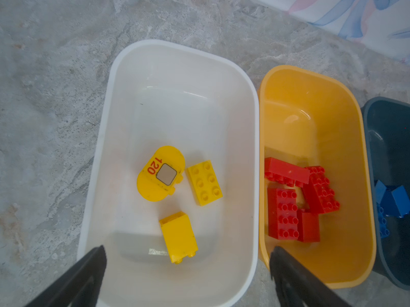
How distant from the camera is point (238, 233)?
0.20 m

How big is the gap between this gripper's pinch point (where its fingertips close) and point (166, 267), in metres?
0.13

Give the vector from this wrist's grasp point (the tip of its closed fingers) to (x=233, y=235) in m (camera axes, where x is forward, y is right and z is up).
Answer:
(0.117, 0.044, -0.039)

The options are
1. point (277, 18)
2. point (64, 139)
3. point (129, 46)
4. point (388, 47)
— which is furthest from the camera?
point (388, 47)

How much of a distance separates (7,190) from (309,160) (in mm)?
409

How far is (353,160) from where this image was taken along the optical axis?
26.2 centimetres

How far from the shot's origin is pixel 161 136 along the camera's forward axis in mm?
227

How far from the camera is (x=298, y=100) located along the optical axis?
11.63 inches

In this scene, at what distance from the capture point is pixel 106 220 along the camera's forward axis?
0.18 meters

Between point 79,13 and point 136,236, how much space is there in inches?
11.33

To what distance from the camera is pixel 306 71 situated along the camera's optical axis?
0.24 m

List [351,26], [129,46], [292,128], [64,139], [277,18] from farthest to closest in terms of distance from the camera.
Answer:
[351,26] > [277,18] > [292,128] > [64,139] > [129,46]

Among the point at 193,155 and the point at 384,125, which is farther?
the point at 384,125

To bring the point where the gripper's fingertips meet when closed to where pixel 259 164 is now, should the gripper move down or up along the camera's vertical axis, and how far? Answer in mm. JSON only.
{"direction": "up", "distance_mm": 41}

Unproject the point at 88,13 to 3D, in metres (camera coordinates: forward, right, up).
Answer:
(0.226, -0.161, 0.181)

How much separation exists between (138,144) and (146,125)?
0.03 meters

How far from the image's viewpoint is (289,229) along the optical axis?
249mm

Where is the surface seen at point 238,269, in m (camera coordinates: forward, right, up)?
(0.181, 0.034, -0.113)

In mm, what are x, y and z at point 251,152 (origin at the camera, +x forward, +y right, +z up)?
(201, 51, 0)

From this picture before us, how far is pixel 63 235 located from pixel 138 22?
0.926 ft

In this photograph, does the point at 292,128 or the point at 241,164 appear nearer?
the point at 241,164

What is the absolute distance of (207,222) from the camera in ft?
0.75

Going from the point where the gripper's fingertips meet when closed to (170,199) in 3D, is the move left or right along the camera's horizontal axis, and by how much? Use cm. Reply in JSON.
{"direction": "left", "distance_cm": 3.4}

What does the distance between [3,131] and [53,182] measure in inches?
3.03

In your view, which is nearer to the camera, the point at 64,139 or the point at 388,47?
the point at 64,139

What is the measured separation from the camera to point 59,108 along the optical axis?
7.64 inches

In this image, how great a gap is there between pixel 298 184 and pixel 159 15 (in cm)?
31.2
